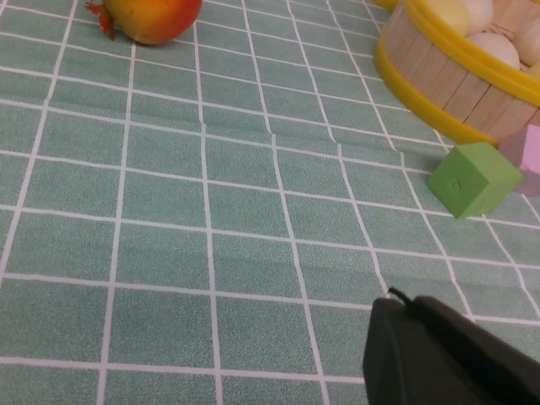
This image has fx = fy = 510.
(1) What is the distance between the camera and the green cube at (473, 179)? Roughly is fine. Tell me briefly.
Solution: About 302 millimetres.
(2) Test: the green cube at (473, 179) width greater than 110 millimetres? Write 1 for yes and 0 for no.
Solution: 0
